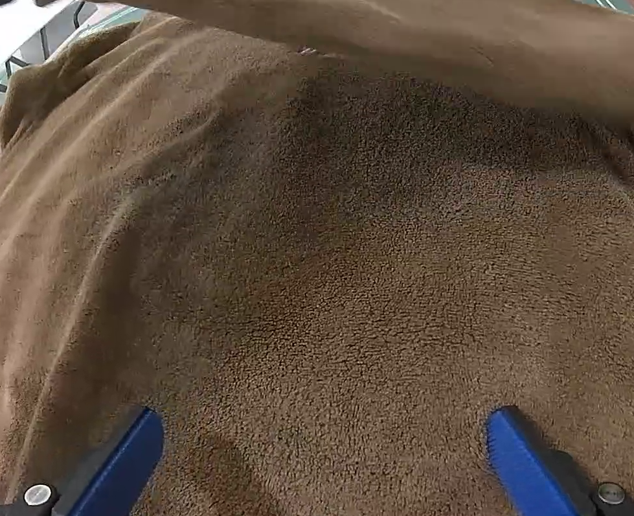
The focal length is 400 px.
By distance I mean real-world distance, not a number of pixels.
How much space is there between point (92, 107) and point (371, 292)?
0.284m

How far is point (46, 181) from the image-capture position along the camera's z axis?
9.13 inches

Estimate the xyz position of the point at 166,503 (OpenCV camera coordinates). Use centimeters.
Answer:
(-5.0, 8.0, 10.6)

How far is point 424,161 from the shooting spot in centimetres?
15.7

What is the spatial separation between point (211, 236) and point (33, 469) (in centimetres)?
13.0

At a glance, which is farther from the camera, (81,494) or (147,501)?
(147,501)

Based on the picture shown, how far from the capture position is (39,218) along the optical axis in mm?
211

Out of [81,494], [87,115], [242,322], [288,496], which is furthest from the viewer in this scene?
[87,115]

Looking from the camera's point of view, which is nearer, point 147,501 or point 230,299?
point 147,501

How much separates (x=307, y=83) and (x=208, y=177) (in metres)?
0.077

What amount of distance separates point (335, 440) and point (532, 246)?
92mm

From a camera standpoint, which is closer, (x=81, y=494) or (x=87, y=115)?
(x=81, y=494)

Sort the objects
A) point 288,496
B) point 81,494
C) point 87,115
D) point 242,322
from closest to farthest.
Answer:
1. point 81,494
2. point 288,496
3. point 242,322
4. point 87,115

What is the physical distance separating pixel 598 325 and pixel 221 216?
0.152 metres

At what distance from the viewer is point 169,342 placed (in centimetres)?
14.1

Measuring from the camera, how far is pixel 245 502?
103 millimetres

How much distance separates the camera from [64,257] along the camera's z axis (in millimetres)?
183

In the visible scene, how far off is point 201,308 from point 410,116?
0.124m

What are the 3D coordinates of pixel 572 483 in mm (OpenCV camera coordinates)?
(55, 47, 62)

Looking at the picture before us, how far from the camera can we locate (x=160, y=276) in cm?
15.9

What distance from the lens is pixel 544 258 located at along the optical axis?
0.397ft

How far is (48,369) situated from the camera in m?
0.147

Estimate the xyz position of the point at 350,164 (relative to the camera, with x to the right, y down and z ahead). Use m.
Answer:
(0.014, -0.039, 0.165)
